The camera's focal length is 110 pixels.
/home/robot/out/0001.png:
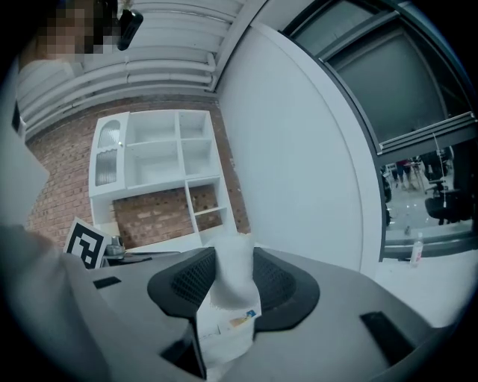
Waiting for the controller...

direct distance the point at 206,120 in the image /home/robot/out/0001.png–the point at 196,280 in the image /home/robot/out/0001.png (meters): 1.18
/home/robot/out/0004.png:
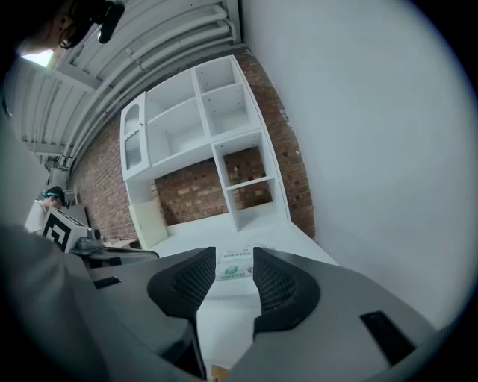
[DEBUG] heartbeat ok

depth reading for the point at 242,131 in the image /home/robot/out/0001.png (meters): 1.07
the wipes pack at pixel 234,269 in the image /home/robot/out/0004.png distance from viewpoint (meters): 0.26
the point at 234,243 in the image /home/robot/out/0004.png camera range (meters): 0.49
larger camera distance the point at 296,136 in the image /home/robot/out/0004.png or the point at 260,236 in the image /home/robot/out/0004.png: point at 296,136 in the image /home/robot/out/0004.png
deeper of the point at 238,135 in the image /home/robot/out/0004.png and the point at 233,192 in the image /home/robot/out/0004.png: point at 233,192 in the image /home/robot/out/0004.png
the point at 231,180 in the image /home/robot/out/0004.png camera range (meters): 0.86
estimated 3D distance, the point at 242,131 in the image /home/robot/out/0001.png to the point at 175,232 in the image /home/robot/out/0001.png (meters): 1.16
